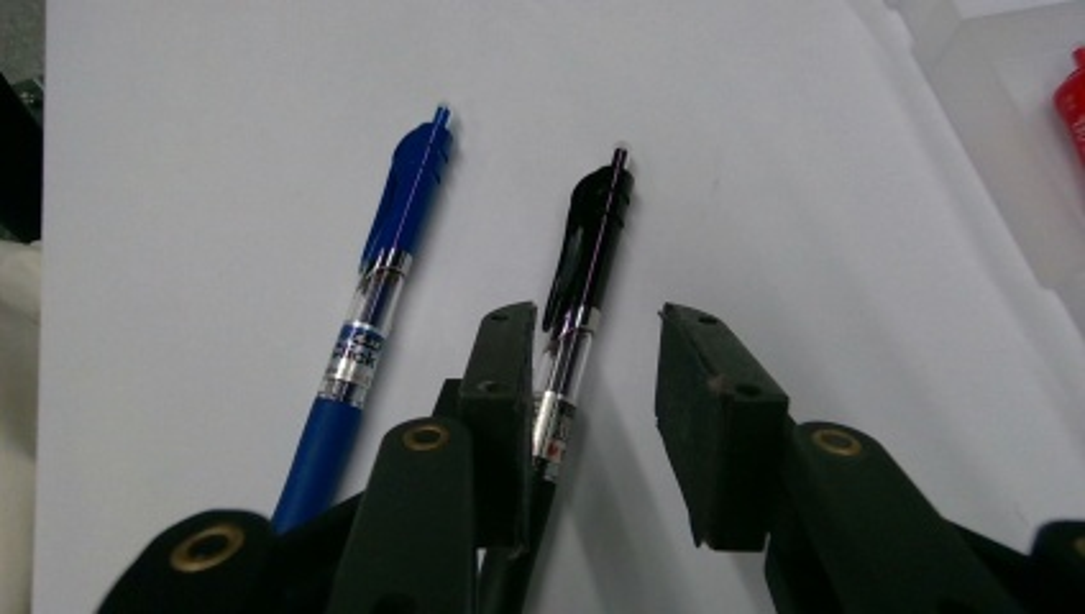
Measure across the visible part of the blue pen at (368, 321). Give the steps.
Real span ≈ 1.1 cm
Opposite edges: (349, 315), (390, 329)
Apparent span = √((390 − 349)² + (329 − 315)²) = 43 px
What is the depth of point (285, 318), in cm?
15.7
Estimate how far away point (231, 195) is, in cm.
17.6
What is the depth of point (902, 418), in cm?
13.3
